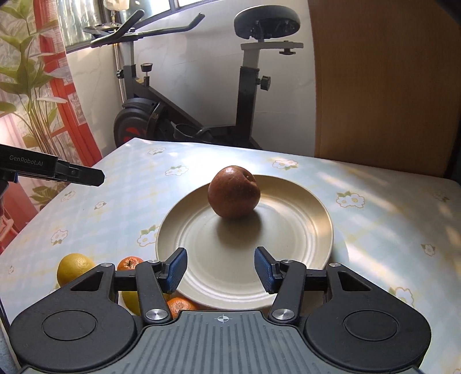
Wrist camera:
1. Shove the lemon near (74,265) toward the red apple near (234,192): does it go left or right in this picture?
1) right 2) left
1
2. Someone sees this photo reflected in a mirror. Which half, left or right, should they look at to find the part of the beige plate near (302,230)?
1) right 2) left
2
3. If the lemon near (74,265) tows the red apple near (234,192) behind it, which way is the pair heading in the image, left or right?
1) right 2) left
2
